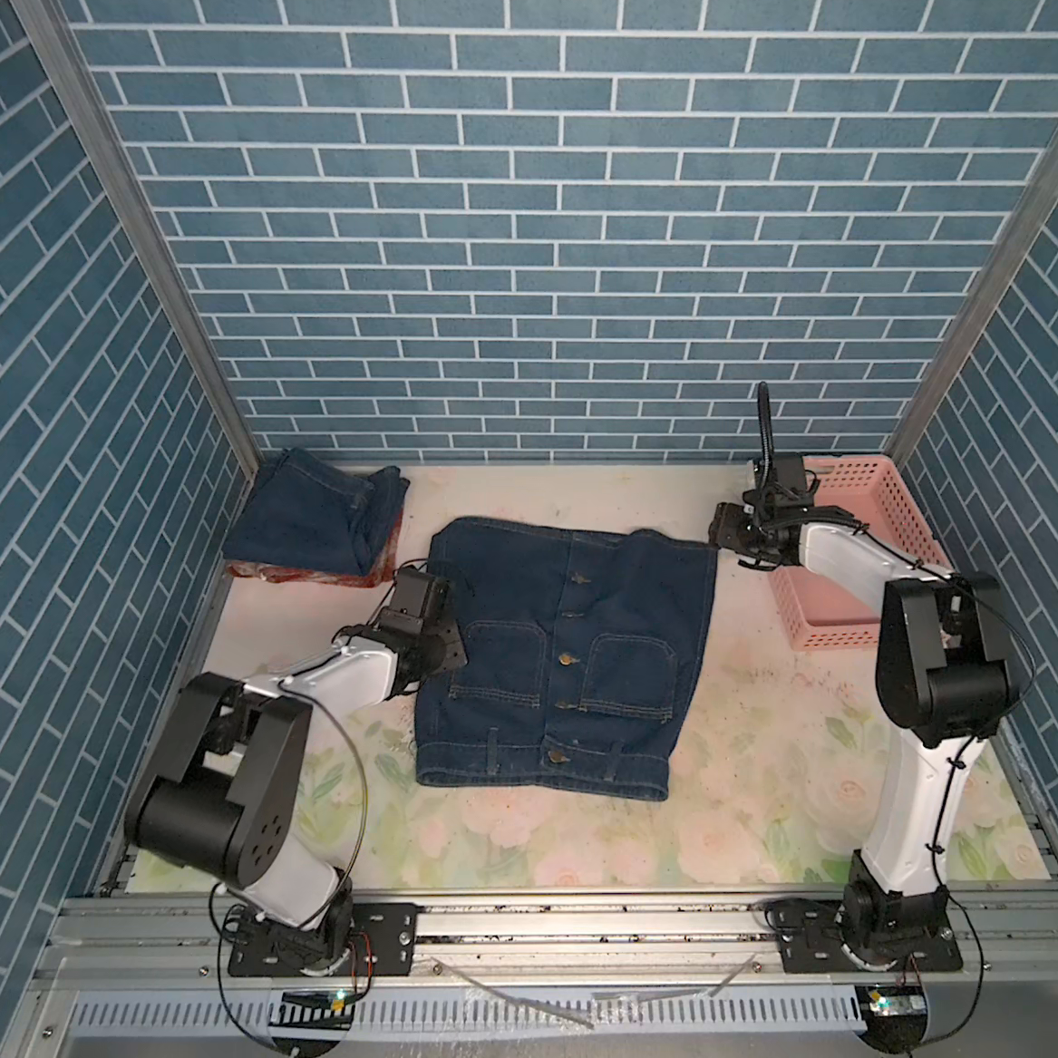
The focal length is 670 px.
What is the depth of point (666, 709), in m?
0.915
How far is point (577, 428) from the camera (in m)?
1.220
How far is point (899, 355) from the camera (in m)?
1.106
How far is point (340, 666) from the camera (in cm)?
59.3
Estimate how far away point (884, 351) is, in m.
1.091
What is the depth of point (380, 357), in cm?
110.1
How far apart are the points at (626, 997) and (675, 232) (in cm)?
95.1
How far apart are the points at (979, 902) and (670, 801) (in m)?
0.373
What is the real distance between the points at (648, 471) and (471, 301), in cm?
43.7
